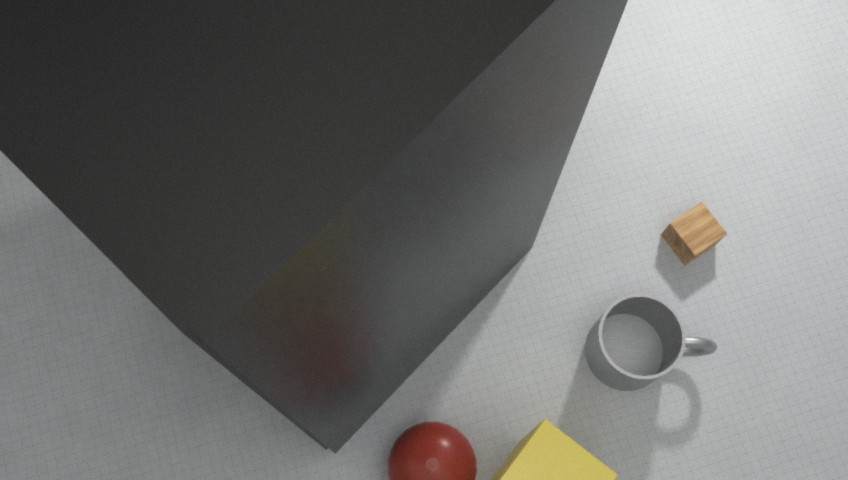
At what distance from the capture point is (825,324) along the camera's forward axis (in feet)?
3.109

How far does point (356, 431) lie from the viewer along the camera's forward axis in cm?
91.6

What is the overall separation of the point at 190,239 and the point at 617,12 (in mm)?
267

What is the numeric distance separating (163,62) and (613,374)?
0.587 metres

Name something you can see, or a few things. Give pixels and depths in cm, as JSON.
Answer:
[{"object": "cube", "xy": [693, 233], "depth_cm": 93.3}]

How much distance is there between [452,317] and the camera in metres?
0.873

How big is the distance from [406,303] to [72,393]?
44.5 centimetres

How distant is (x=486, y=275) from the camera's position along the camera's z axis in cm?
85.1

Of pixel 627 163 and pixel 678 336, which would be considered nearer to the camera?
pixel 678 336

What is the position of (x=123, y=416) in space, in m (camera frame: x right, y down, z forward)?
(-0.286, 0.168, 0.922)

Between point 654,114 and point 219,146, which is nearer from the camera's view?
point 219,146

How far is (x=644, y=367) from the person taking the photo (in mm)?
931

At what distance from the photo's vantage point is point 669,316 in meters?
0.885

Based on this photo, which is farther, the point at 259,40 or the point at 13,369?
the point at 13,369

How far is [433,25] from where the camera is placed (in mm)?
406

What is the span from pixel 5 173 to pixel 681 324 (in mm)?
686

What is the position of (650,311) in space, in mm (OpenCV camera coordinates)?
(213, 67, 912)

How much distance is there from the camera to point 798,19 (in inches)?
41.06
